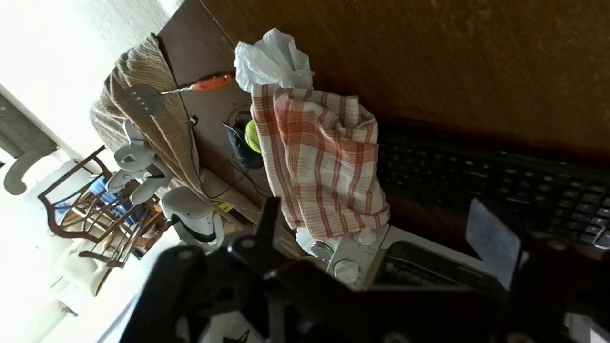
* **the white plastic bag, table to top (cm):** 2.8
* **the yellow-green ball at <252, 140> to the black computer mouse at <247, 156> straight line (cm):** 10.9
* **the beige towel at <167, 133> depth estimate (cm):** 77.5
